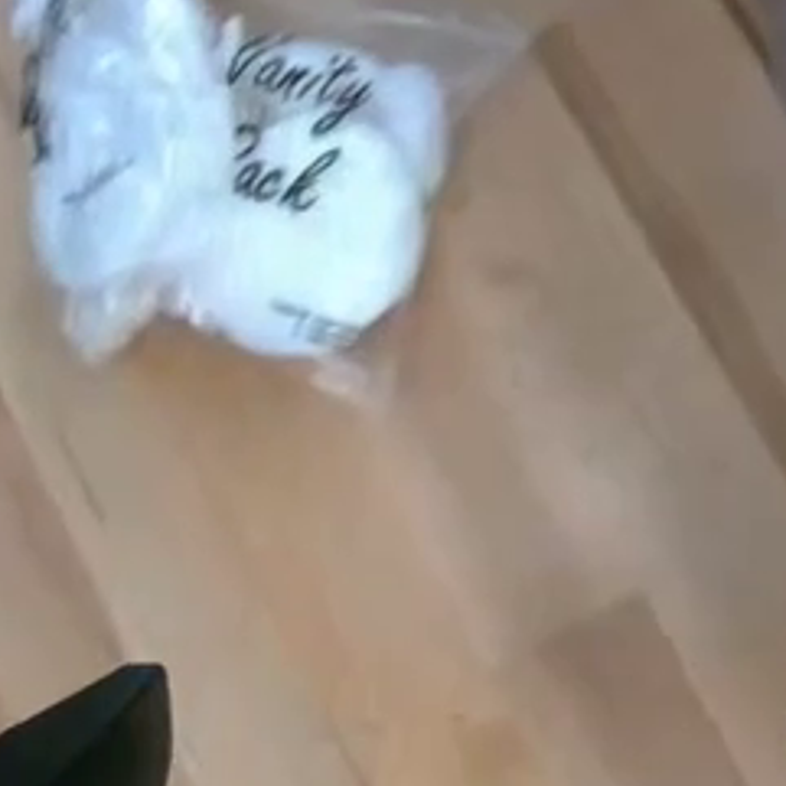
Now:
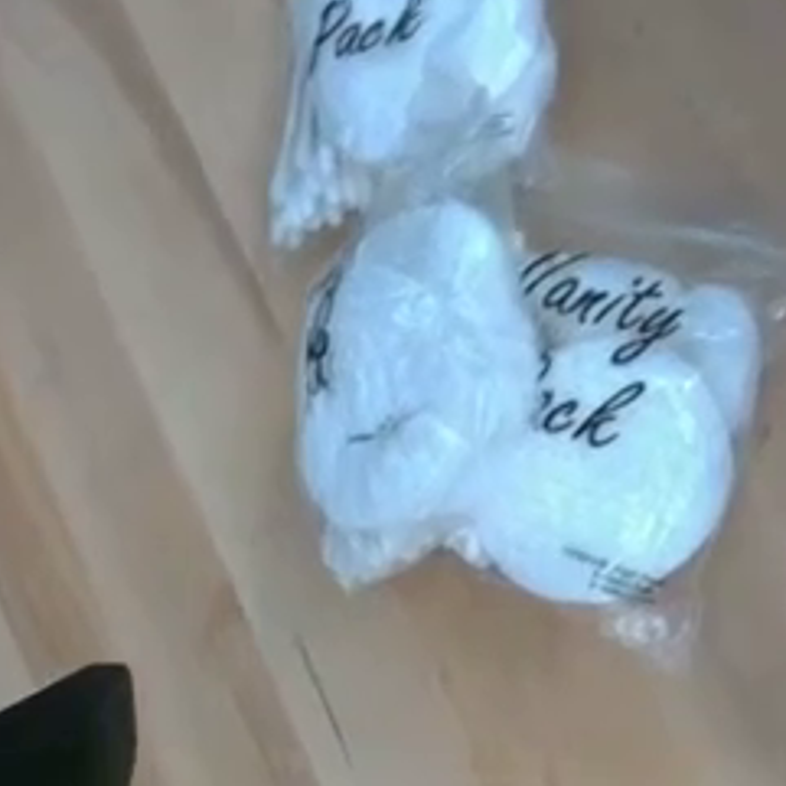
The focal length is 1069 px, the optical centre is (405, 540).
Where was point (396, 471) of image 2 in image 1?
[108, 228]
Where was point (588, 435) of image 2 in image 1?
[293, 200]
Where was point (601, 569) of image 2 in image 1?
[303, 320]
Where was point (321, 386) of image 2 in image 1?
[41, 155]
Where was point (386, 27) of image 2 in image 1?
out of view
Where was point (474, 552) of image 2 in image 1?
[199, 316]
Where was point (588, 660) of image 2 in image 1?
[304, 413]
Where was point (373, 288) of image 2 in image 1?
[81, 56]
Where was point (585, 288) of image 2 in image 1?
[289, 67]
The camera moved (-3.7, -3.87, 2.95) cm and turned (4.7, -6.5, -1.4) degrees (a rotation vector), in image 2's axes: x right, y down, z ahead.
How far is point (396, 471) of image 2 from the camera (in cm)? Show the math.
In image 1: (108, 228)
Lens distortion: small
With the camera's turn undone = (108, 228) rotated by (-4.7, 6.5, 1.4) degrees = (246, 322)
Shift in x = 246 - 396 = -150 px
Pixels from centre = 246 - 405 = -159 px
Depth = (focal length * move right - pixels from centre * move ahead) / shift = (1069 * (-3.7) - (-159) * 2.95) / (-150) = (-3955.3 - (-469.05)) / (-150) = -3486.25 / (-150) = 23.2 cm
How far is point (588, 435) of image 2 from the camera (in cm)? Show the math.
In image 1: (293, 200)
Lens distortion: small
With the camera's turn undone = (293, 200) rotated by (-4.7, 6.5, 1.4) degrees = (423, 295)
Shift in x = 423 - 588 = -165 px
Pixels from centre = 423 - 405 = 18 px
Depth = (focal length * move right - pixels from centre * move ahead) / shift = (1069 * (-3.7) - 18 * 2.95) / (-165) = (-3955.3 - 53.1) / (-165) = -4008.4 / (-165) = 24.3 cm
